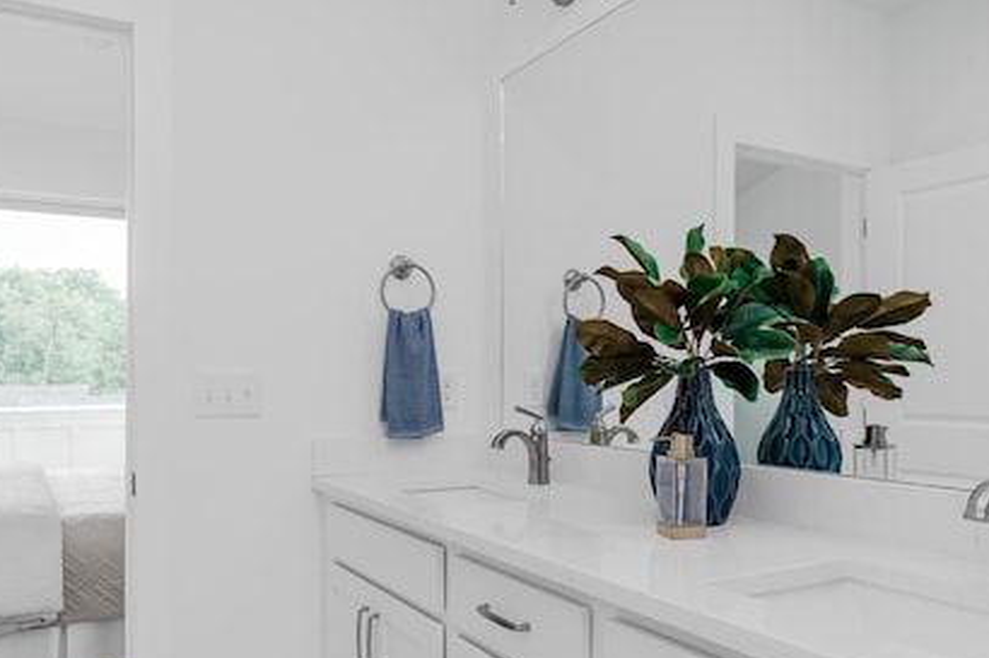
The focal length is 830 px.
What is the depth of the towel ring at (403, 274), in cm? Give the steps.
Opposite edges: (378, 284), (436, 284)
True size ≈ 15.3 cm
Apparent size = 436 − 378 = 58 px
Depth = focal length × true size / apparent size = 830 × 15.3 / 58 = 218.9 cm
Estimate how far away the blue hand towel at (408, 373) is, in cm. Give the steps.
Opposite edges: (410, 309), (413, 439)
True size ≈ 33.6 cm
Apparent size = √((413 − 410)² + (439 − 309)²) = 130 px
Depth = focal length × true size / apparent size = 830 × 33.6 / 130 = 214.5 cm
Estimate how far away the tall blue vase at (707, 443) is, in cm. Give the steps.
Opposite edges: (708, 371), (708, 526)
True size ≈ 27.2 cm
Apparent size = 526 − 371 = 155 px
Depth = focal length × true size / apparent size = 830 × 27.2 / 155 = 145.7 cm
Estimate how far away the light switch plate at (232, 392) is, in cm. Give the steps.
Opposite edges: (193, 396), (261, 396)
True size ≈ 16.2 cm
Apparent size = 261 − 193 = 68 px
Depth = focal length × true size / apparent size = 830 × 16.2 / 68 = 197.7 cm
